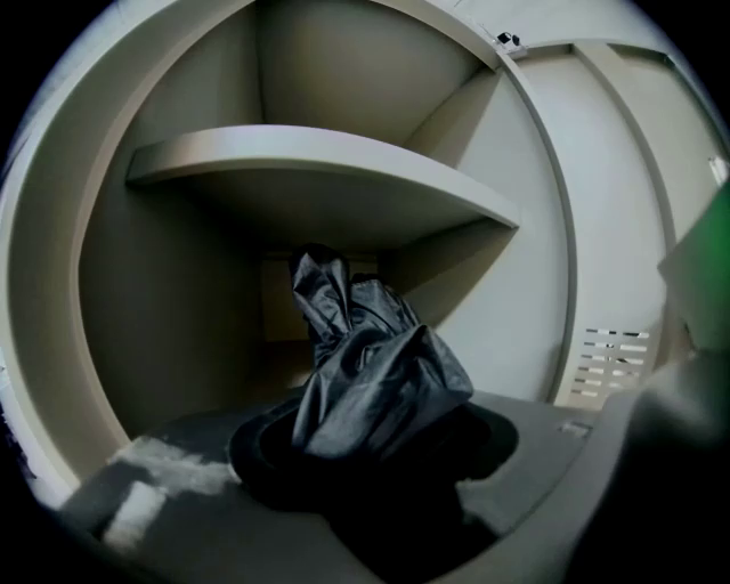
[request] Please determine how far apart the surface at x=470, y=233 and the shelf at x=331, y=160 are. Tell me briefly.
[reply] 0.18 m or so.
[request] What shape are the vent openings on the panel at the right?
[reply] They are narrow horizontal slots.
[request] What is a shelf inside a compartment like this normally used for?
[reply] Holding or storing things
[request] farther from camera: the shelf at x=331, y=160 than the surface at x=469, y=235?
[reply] no
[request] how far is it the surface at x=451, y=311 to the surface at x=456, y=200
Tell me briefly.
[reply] Around 0.15 m, point to point.
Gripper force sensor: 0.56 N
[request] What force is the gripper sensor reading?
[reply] 0.56 N
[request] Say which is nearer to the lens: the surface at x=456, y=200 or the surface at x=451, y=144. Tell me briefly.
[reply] The surface at x=456, y=200 sits closer.
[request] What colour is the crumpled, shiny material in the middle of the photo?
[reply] Black
